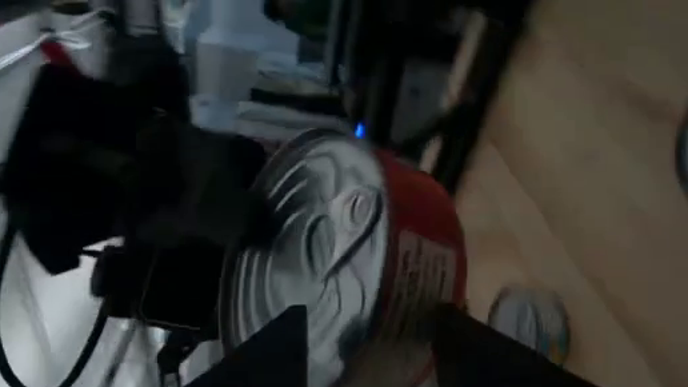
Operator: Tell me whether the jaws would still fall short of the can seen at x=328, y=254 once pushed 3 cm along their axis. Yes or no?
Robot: no
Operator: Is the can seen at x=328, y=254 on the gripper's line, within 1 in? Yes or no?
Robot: yes
